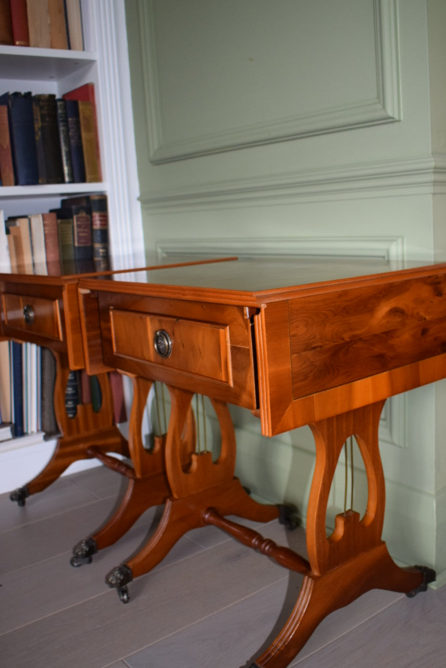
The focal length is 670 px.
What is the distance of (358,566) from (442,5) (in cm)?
110

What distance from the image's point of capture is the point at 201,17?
6.10 feet

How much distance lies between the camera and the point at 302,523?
69.5 inches

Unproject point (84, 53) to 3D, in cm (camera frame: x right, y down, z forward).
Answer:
(-44, -90, 217)

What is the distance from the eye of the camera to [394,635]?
1.28 meters

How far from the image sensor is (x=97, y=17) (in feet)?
7.11

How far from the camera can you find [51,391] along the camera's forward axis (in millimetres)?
2179

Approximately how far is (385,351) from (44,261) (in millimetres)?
1337

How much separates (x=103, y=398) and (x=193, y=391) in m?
0.94

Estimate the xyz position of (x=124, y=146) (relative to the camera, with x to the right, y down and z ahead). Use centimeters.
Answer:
(-32, -62, 222)

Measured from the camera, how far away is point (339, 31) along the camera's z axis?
1464 millimetres

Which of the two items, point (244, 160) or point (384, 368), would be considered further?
point (244, 160)

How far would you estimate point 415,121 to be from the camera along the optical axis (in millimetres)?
1335

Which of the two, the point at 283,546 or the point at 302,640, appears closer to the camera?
the point at 302,640

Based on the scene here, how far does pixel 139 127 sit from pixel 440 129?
3.76 ft

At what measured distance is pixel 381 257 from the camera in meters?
1.45

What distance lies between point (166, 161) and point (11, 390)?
877 mm

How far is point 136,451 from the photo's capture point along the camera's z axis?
170 cm

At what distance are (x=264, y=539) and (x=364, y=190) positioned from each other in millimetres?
788

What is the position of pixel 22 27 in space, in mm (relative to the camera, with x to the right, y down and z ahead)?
(-617, -946, 2087)

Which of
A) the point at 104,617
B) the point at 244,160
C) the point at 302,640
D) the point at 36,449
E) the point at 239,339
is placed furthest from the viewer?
the point at 36,449

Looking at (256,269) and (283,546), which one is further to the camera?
(283,546)

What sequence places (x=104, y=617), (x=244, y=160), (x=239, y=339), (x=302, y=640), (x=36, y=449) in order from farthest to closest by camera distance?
(x=36, y=449)
(x=244, y=160)
(x=104, y=617)
(x=302, y=640)
(x=239, y=339)
